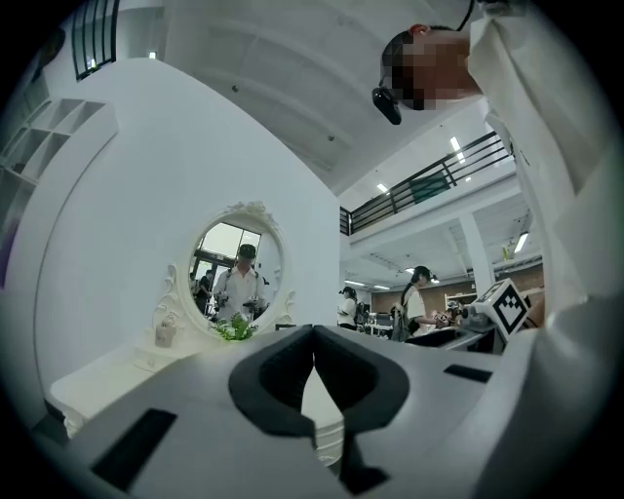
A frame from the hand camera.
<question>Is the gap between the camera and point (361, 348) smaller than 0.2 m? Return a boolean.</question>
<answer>true</answer>
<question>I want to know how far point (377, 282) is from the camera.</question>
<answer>roughly 5.31 m</answer>
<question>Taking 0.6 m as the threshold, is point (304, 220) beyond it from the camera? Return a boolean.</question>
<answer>true</answer>
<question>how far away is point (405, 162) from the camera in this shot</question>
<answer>roughly 3.68 m</answer>
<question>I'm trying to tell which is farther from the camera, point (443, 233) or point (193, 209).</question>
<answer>point (443, 233)</answer>
